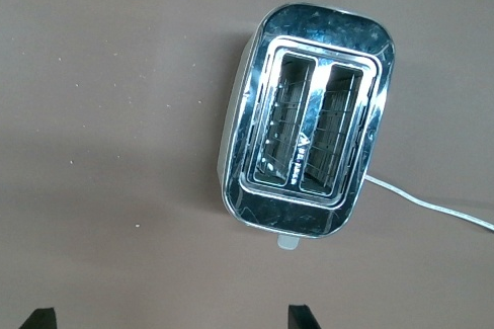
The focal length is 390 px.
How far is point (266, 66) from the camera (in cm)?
40.6
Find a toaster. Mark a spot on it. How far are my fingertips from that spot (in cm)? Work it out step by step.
Where the fingertips would meet: at (173, 313), depth ~ 16.4 cm
Toaster: at (312, 80), depth ~ 40.9 cm
Ahead = object depth - fingertip depth = 40.9 - 16.4 = 24.5 cm
Right of the fingertips ~ 12.9 cm
Down from the fingertips ~ -15.4 cm
Straight-line distance = sqrt(ahead**2 + right**2 + down**2) = sqrt(24.5**2 + 12.9**2 + (-15.4)**2) = 31.7 cm
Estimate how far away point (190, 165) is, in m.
0.61
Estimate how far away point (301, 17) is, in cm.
39.7
